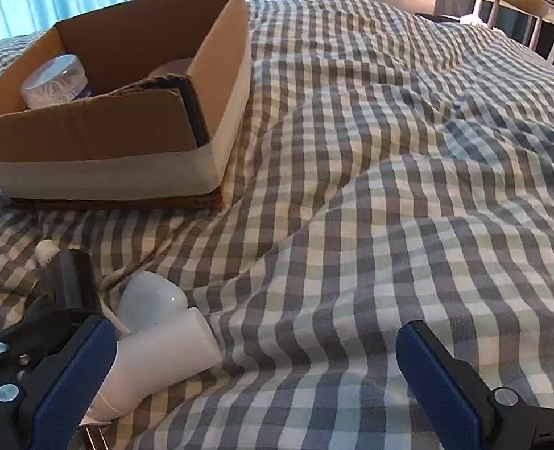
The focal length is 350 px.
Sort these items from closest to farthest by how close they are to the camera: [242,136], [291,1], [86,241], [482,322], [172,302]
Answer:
[482,322], [172,302], [86,241], [242,136], [291,1]

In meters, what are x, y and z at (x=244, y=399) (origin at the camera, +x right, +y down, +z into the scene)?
(-0.014, 0.080, 0.147)

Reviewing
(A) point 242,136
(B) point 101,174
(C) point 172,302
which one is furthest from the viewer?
(A) point 242,136

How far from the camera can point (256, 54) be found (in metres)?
0.396

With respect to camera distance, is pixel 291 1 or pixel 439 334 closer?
pixel 439 334

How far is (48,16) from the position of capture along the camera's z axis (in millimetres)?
1086

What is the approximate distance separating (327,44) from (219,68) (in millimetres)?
257

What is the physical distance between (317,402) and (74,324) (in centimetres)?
11.8

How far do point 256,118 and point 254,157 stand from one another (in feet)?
0.173

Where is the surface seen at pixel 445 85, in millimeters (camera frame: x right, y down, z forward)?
(209, -169, 371)

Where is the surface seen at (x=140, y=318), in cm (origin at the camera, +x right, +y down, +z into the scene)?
(-8.0, 5.5, 19.1)

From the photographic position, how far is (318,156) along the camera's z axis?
266 mm

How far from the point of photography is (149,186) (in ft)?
0.765

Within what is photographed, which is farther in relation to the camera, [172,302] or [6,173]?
[6,173]

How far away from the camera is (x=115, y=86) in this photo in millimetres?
364

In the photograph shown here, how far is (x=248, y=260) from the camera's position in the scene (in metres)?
0.223

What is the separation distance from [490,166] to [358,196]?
10.6 cm

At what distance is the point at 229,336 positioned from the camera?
0.573ft

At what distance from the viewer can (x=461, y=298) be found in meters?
0.135

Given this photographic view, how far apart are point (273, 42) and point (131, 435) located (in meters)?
0.435

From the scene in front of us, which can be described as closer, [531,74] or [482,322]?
[482,322]

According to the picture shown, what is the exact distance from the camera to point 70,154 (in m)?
0.205

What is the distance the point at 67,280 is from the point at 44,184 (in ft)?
0.385
